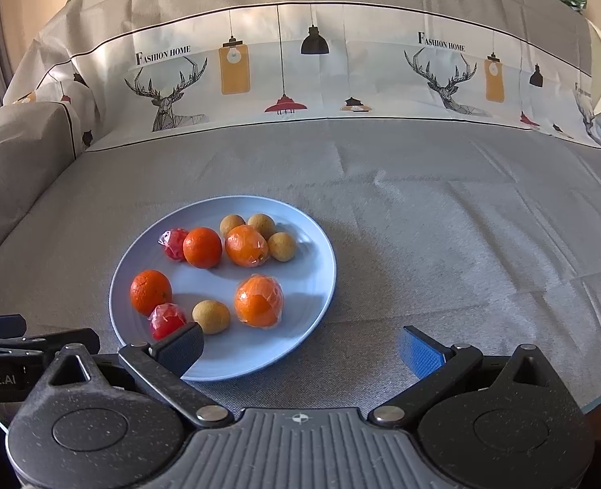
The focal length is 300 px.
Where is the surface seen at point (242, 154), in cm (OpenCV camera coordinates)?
(-8.5, -13.3, 42.4)

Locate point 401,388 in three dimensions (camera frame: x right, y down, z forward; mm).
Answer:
(71, 100, 184)

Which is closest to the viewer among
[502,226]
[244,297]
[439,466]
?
[439,466]

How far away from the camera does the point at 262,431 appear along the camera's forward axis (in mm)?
51

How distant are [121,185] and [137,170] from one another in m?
0.041

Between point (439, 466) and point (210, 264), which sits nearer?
point (439, 466)

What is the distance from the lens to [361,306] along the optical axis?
0.773 ft

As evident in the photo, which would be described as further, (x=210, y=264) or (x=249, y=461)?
(x=210, y=264)

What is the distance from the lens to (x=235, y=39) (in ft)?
1.629

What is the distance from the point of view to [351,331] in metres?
0.220

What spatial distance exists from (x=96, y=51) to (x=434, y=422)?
77.5 centimetres

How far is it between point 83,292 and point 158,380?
0.262 m

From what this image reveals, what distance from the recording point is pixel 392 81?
21.87 inches

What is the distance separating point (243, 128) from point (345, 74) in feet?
0.813

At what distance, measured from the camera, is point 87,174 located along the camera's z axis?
42.1 cm

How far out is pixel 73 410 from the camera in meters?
0.045

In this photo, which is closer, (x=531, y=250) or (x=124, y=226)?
(x=531, y=250)

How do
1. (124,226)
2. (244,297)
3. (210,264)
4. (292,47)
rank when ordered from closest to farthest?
(244,297), (210,264), (124,226), (292,47)

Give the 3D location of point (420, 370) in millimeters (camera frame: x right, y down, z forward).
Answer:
(46, 48, 102)

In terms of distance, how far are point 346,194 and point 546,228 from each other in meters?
0.272

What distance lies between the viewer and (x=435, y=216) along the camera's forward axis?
310 mm

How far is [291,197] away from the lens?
34.3cm

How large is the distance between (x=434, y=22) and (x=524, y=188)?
43.0 cm
